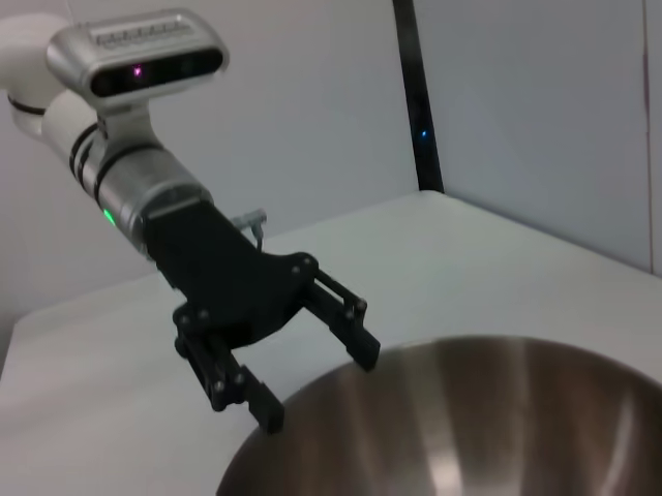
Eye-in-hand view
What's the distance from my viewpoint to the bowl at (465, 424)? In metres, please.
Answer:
0.336 m
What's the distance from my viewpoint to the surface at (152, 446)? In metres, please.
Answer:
0.485 m
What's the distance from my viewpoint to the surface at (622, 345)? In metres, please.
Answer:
0.492 m
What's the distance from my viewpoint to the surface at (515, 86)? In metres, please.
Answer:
0.673 m
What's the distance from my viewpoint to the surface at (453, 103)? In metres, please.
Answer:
0.808 m
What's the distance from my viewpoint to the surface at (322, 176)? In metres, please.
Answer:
0.883 m
